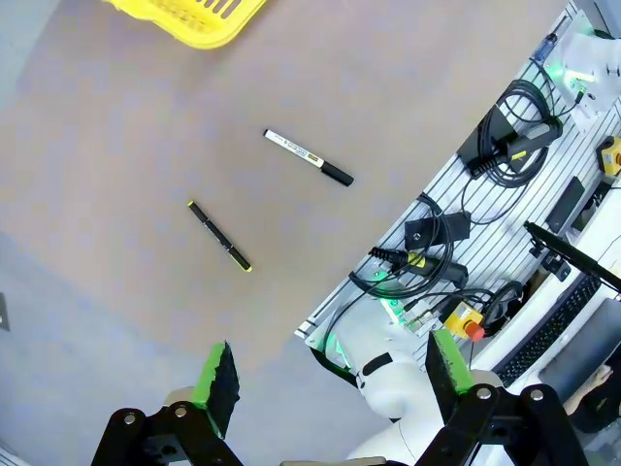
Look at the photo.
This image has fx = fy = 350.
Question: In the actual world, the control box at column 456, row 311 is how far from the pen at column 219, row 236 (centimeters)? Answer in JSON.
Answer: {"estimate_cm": 56.8}

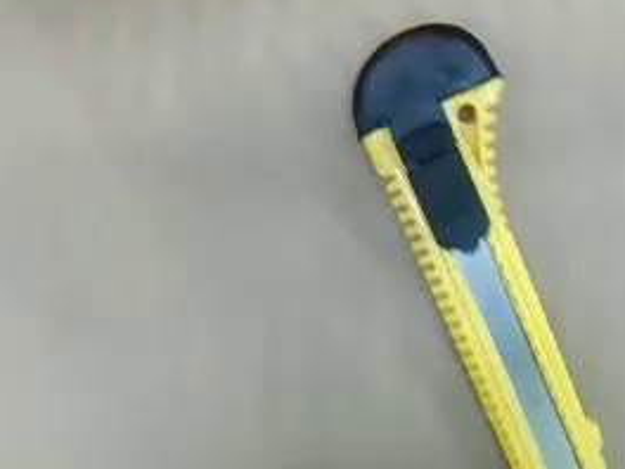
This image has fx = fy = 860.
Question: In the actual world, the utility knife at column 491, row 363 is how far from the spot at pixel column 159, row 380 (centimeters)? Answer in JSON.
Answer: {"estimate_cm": 8.8}

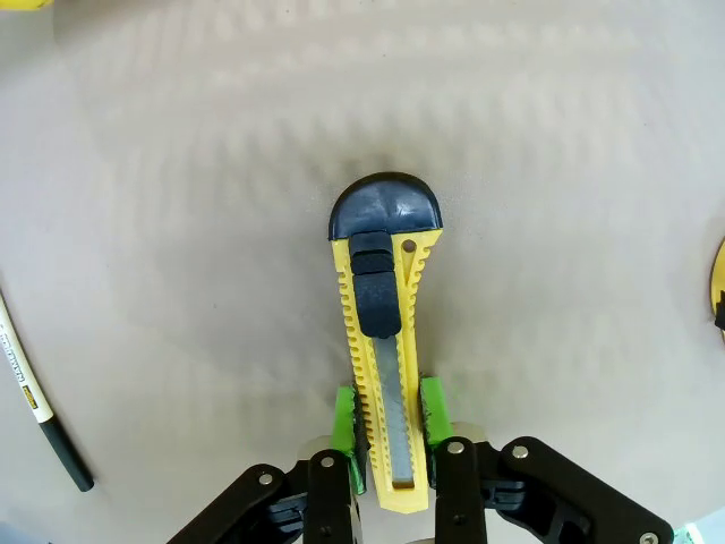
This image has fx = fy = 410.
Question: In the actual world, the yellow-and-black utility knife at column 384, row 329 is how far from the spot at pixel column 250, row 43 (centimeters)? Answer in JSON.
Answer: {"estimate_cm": 10.9}

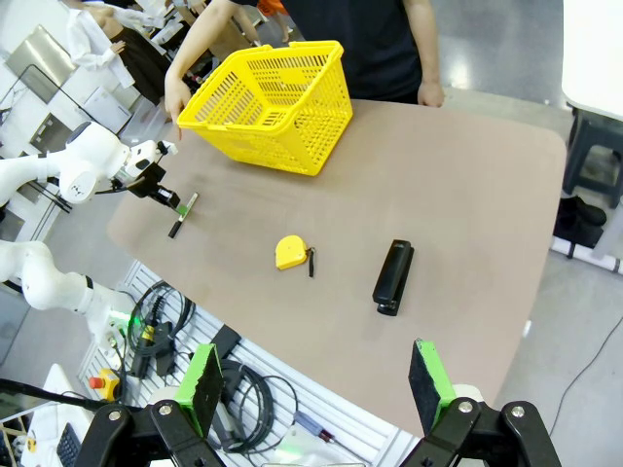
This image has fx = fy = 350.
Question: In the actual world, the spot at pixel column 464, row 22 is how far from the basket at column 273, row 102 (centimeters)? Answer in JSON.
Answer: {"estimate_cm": 223.6}

